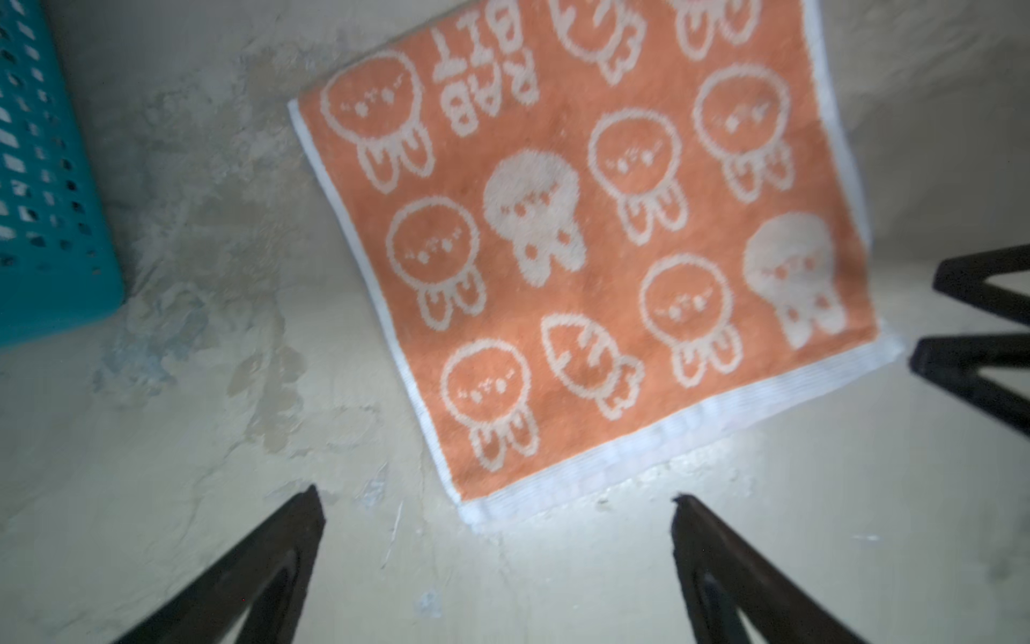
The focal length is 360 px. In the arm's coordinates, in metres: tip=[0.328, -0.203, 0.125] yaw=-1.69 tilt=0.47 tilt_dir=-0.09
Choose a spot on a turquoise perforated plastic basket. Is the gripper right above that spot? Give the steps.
Turquoise perforated plastic basket: at (76, 278)
Where the gripper would land: (495, 408)
Error right in the picture ≈ -0.198 m
Error up in the picture ≈ 0.066 m
Picture right, in the arm's axes = (cos(yaw), sin(yaw)) = (cos(-1.69), sin(-1.69)) = (-0.119, -0.993)
Picture up, in the arm's axes = (-sin(yaw), cos(yaw)) = (0.993, -0.119)
Move = error right · picture right + error up · picture up = -0.198 · (-0.119, -0.993) + 0.066 · (0.993, -0.119) = (0.089, 0.189) m
Goal = tip + move = (0.328, -0.203) + (0.089, 0.189) = (0.417, -0.014) m
Distance to move = √(0.089² + 0.189²) = 0.209 m
Lined up (within 0.02 m)? 0.209 ≥ 0.02, so no
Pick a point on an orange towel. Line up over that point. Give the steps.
Orange towel: at (585, 168)
Where the gripper would land: (495, 408)
Error right in the picture ≈ 0.049 m
Error up in the picture ≈ 0.124 m
Picture right, in the arm's axes = (cos(yaw), sin(yaw)) = (cos(-1.69), sin(-1.69)) = (-0.119, -0.993)
Picture up, in the arm's axes = (-sin(yaw), cos(yaw)) = (0.993, -0.119)
Move = error right · picture right + error up · picture up = 0.049 · (-0.119, -0.993) + 0.124 · (0.993, -0.119) = (0.117, -0.063) m
Goal = tip + move = (0.328, -0.203) + (0.117, -0.063) = (0.445, -0.266) m
Distance to move = √(0.117² + (-0.063)²) = 0.133 m
Lined up already (within 0.02 m)? 0.133 ≥ 0.02, so no
